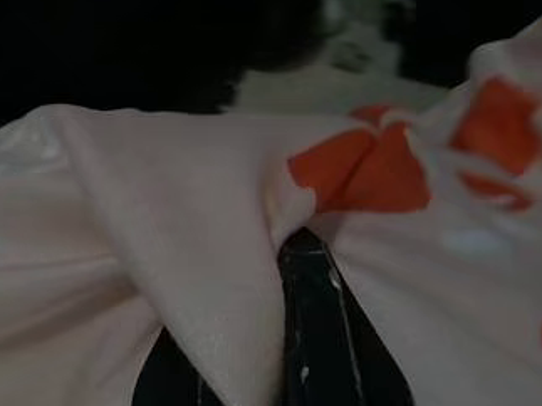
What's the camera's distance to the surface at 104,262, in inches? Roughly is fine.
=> 5 inches
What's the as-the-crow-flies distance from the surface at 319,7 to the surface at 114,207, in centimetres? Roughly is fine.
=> 107 centimetres
